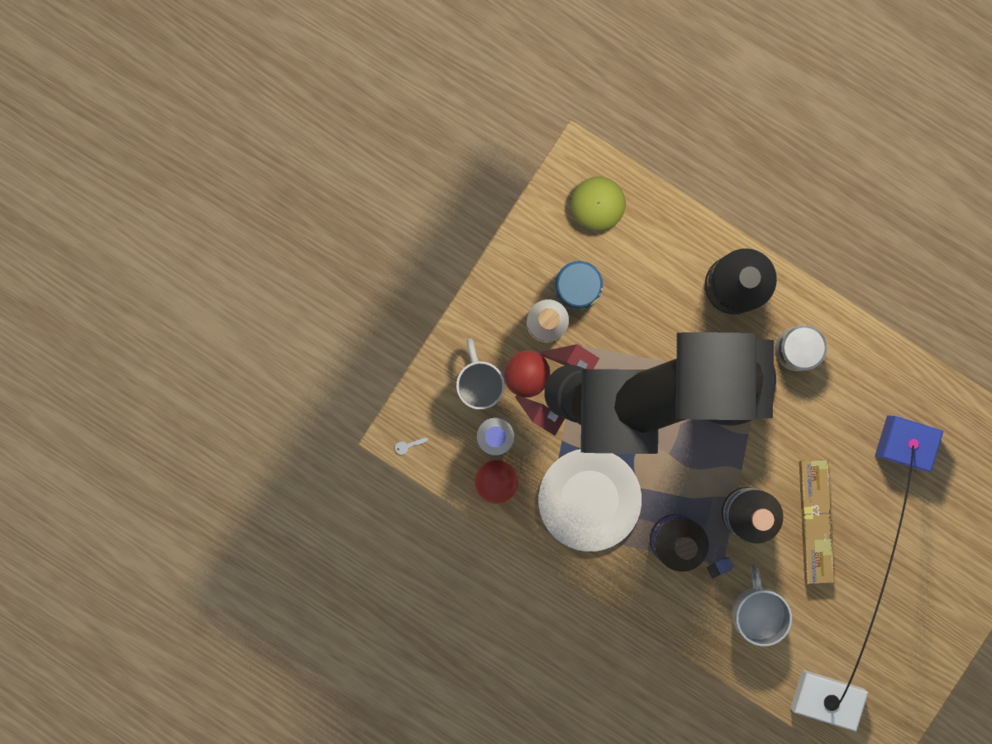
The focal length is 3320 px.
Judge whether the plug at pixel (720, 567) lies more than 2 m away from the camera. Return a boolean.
true
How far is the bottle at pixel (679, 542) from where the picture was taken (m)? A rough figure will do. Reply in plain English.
Maybe 4.6 m.
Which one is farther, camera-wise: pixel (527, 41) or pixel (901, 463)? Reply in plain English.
Pixel (527, 41).
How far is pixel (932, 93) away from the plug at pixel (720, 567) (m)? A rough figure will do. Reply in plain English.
About 1.1 m.
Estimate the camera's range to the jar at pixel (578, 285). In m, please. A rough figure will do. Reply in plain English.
Approximately 4.8 m.
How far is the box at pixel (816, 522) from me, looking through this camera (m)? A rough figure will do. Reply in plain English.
The camera is 4.9 m from the box at pixel (816, 522).
